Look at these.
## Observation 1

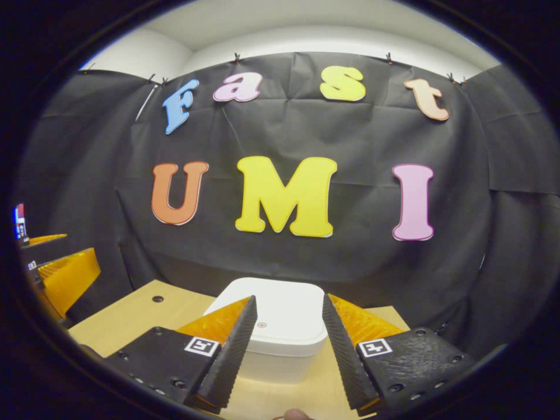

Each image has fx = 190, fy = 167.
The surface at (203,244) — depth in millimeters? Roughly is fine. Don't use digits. six hundred sixty-nine millimetres
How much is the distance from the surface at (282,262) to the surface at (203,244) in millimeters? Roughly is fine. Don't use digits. three hundred thirteen millimetres
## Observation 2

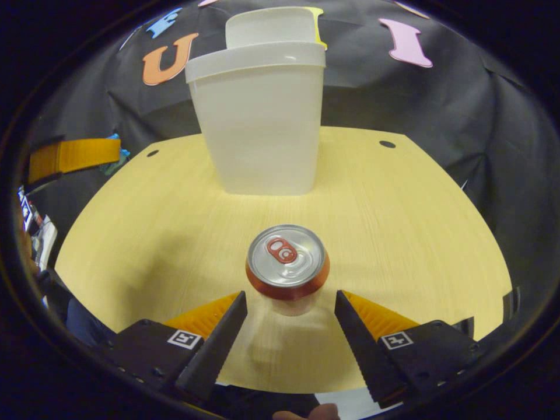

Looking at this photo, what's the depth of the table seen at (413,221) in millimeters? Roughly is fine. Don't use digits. two hundred fifty-two millimetres
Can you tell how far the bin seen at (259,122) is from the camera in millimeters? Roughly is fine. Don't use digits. two hundred twenty-nine millimetres
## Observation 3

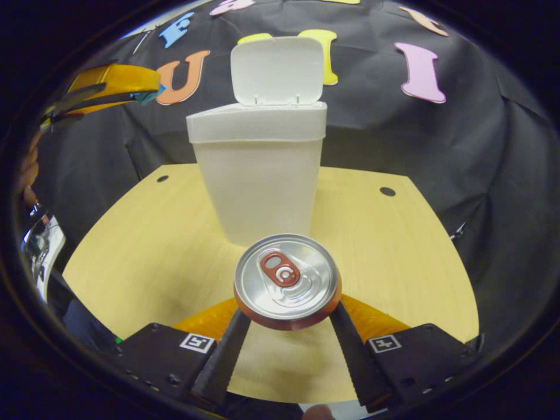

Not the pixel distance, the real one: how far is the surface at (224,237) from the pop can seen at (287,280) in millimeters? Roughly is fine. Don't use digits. three hundred twenty-nine millimetres
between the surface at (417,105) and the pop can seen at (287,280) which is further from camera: the surface at (417,105)
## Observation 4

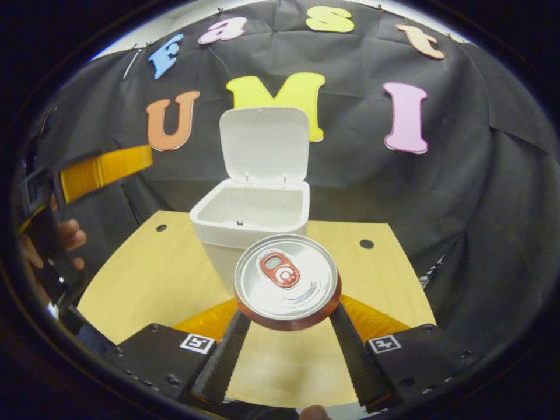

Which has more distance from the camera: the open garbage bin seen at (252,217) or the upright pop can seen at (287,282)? the open garbage bin
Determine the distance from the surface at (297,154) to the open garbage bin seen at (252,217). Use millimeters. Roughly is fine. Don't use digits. two hundred twelve millimetres
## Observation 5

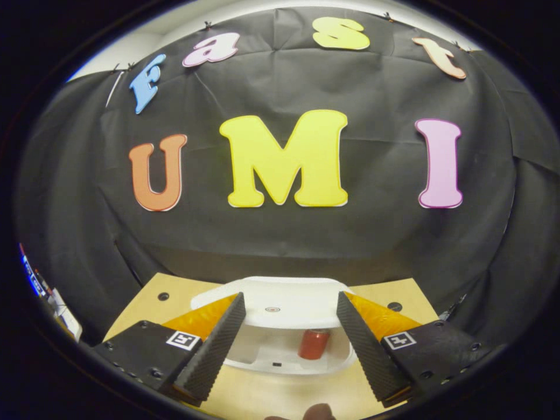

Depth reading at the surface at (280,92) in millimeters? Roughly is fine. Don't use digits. four hundred twenty-two millimetres
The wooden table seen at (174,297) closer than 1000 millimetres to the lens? yes
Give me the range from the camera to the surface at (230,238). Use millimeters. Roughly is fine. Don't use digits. five hundred sixty-eight millimetres
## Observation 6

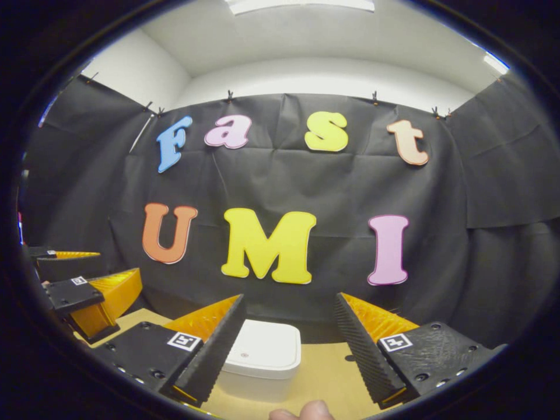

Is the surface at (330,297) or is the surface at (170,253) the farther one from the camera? the surface at (170,253)
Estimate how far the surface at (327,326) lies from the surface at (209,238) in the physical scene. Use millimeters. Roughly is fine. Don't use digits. five hundred ninety-nine millimetres
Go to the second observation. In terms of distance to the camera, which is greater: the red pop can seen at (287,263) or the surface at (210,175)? the surface at (210,175)
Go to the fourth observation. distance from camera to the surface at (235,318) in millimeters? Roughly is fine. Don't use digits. ninety-six millimetres
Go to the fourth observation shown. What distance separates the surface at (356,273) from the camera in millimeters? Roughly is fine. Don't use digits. four hundred eighty-four millimetres
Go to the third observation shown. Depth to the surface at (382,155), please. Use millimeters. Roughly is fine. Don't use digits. five hundred fifty-nine millimetres
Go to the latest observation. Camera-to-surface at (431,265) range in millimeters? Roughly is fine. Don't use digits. five hundred twenty-one millimetres
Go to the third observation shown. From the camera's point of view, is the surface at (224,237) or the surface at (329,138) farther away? the surface at (329,138)
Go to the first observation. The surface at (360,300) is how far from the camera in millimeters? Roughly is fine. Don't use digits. five hundred eighty-five millimetres
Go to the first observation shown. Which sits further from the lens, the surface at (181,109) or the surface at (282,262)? the surface at (181,109)
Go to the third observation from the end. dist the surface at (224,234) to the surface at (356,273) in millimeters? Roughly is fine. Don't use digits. four hundred eight millimetres
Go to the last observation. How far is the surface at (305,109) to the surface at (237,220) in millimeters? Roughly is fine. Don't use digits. six hundred sixty-three millimetres
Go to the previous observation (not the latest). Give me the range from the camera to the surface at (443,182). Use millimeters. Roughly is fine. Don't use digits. three hundred sixty-one millimetres
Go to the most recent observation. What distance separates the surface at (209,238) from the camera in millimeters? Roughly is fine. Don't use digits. six hundred ninety-two millimetres
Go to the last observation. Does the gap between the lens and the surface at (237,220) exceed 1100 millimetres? no
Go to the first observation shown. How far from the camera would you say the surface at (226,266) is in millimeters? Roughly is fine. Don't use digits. six hundred fifty-two millimetres
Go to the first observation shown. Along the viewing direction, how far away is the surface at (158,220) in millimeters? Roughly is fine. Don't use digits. seven hundred ten millimetres
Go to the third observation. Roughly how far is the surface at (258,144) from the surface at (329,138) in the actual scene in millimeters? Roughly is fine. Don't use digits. four hundred thirty-eight millimetres
